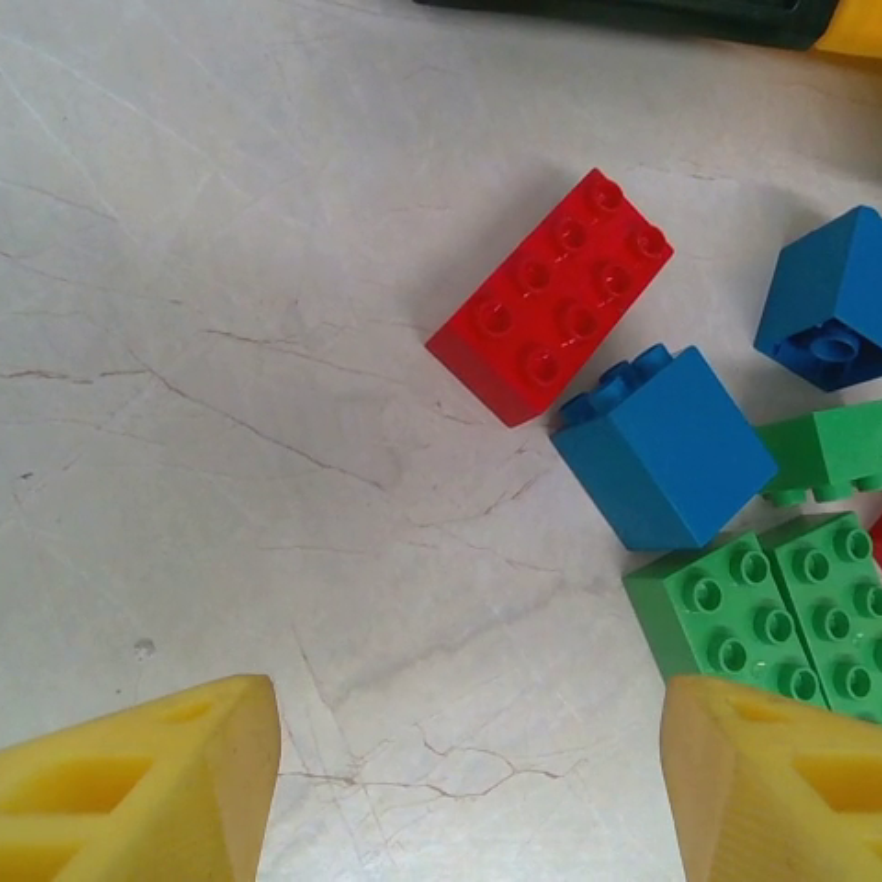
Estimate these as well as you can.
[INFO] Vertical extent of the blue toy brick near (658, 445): 3 cm
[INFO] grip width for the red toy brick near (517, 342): 3 cm
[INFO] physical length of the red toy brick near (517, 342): 7 cm
